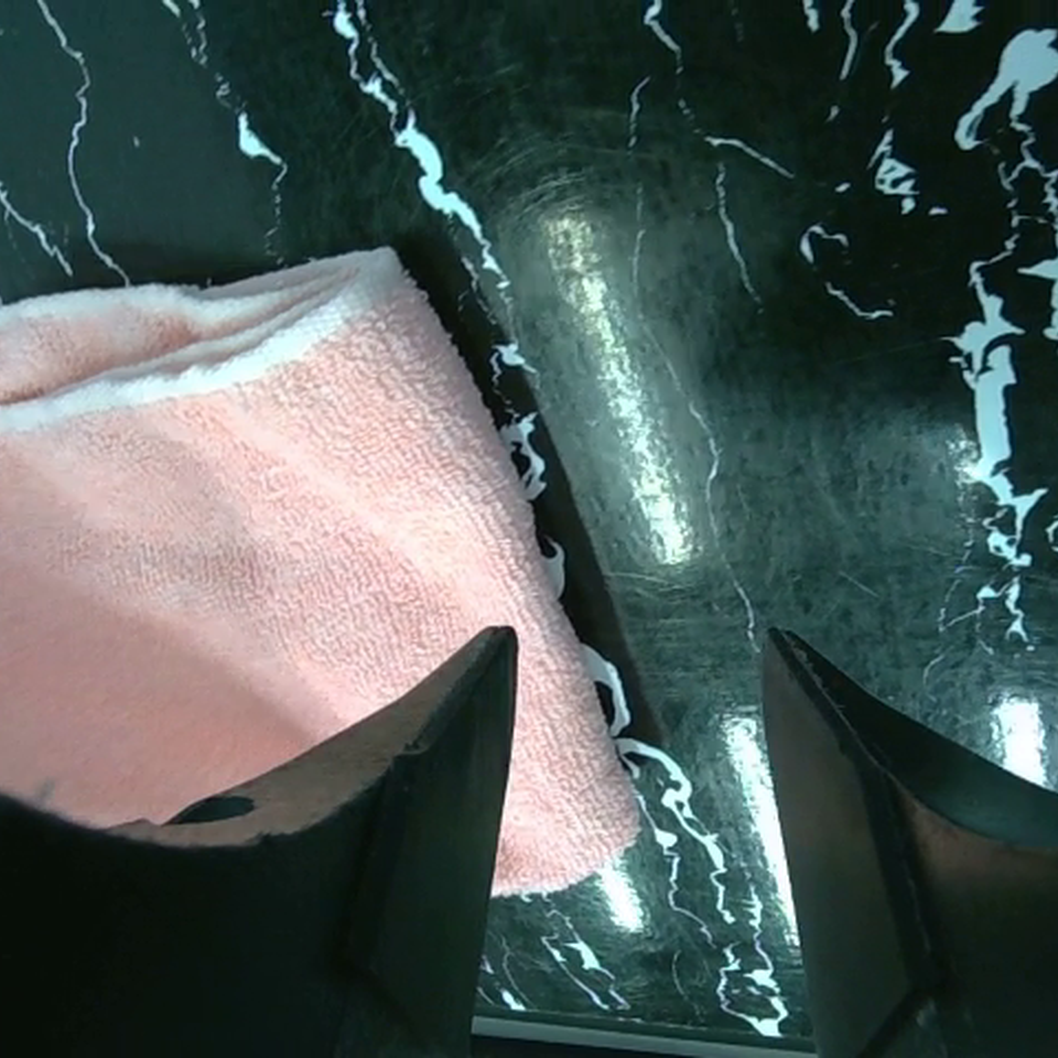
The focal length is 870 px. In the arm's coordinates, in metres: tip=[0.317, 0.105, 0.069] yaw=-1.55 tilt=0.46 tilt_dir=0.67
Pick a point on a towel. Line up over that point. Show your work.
Towel: pixel (228, 508)
Spot straight below the gripper: (713, 500)
Gap right in the picture ≈ -0.125 m
Gap up in the picture ≈ -0.011 m
Picture right, in the arm's axes = (cos(yaw), sin(yaw)) = (cos(-1.55), sin(-1.55)) = (0.021, -1.000)
Picture up, in the arm's axes = (-sin(yaw), cos(yaw)) = (1.000, 0.021)
Move = gap right * picture right + gap up * picture up = -0.125 * (0.021, -1.000) + (-0.011) * (1.000, 0.021) = (-0.014, 0.125) m
New position = tip + move = (0.317, 0.105) + (-0.014, 0.125) = (0.303, 0.230) m
Length of the move = sqrt((-0.014)^2 + 0.125^2) = 0.126 m
Lined up before moving (within 0.02 m)? 0.126 >= 0.02, so no
